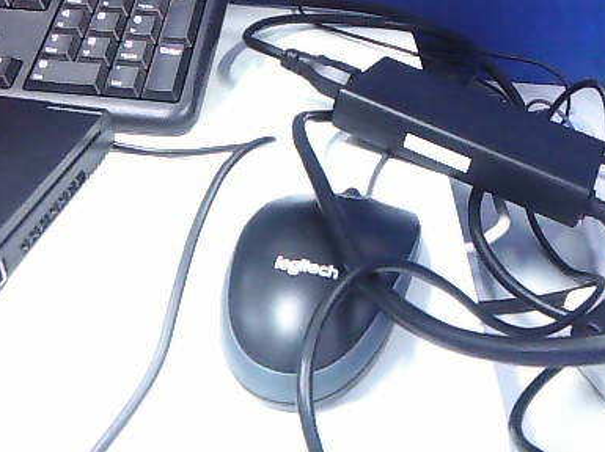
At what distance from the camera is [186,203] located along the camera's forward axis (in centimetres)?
31.5

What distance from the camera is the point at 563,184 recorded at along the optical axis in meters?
0.32

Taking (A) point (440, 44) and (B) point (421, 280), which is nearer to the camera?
(B) point (421, 280)

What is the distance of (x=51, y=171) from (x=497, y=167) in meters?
0.20

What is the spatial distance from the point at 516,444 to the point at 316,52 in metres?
0.32

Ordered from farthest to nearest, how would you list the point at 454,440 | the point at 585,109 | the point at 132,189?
the point at 585,109 > the point at 132,189 > the point at 454,440

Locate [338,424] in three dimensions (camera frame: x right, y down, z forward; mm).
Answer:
(11, 60, 219)

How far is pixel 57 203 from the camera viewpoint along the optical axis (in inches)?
11.73

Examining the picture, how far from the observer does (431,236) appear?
301 millimetres

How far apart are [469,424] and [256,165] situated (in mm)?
171

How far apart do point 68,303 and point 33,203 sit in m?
0.05

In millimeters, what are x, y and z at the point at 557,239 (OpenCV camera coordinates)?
(130, 7, 359)

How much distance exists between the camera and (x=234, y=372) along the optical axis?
230mm

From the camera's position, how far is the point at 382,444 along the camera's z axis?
8.37 inches

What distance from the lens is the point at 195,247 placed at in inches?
11.34

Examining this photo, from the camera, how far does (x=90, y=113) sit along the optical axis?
0.34m

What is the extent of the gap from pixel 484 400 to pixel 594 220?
16.4 cm

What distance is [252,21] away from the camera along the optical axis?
51.9cm

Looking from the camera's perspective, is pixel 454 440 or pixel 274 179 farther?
pixel 274 179

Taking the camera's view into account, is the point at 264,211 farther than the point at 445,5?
No

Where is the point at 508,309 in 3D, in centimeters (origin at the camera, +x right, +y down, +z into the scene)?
(8.2, 3.3, 27.9)

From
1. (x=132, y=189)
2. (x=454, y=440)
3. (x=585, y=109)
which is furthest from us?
(x=585, y=109)

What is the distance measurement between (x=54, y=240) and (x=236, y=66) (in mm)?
199
